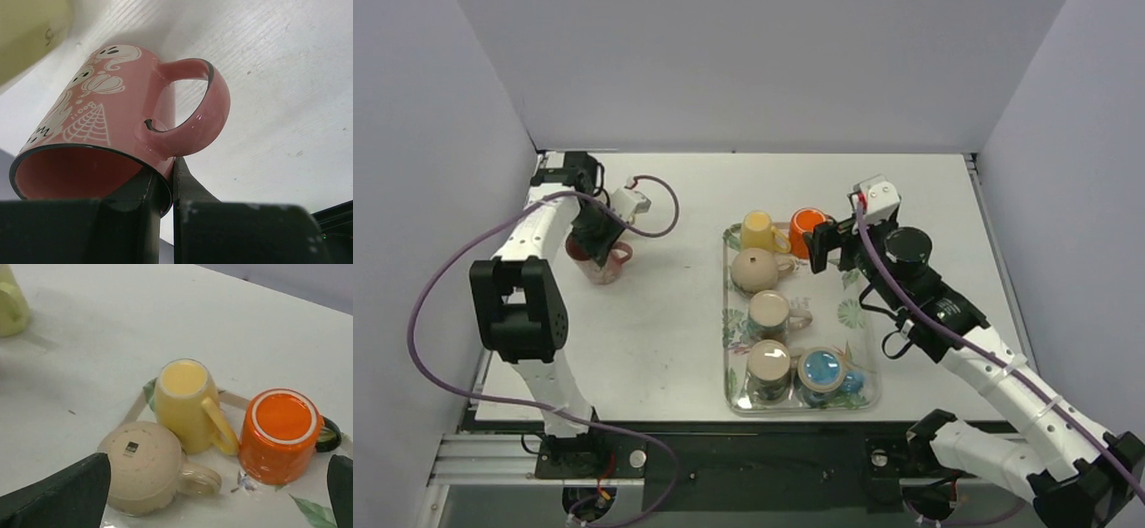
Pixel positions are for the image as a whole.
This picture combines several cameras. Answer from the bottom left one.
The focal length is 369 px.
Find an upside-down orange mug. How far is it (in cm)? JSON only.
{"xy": [279, 433], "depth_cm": 38.6}
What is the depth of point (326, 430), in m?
0.440
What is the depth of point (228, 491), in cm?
44.0
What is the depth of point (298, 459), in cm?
39.8
